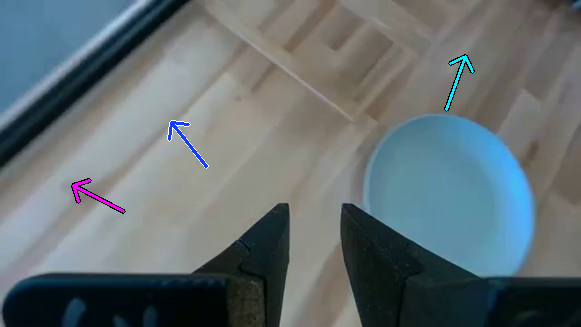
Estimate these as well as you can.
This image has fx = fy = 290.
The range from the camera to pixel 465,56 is 40 centimeters.
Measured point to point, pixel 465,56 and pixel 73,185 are 50 centimeters apart.
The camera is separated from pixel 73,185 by 30 centimeters.
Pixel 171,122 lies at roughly 33 centimeters from the camera.
